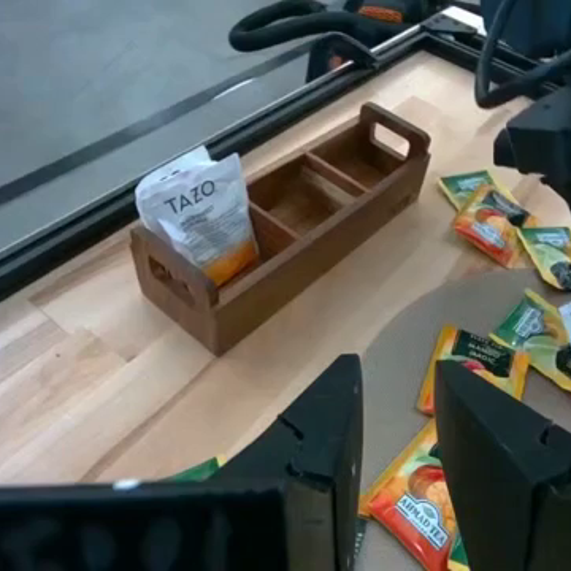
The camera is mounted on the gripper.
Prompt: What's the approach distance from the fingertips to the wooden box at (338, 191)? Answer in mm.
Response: approx. 311 mm

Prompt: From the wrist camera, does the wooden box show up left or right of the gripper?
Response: left

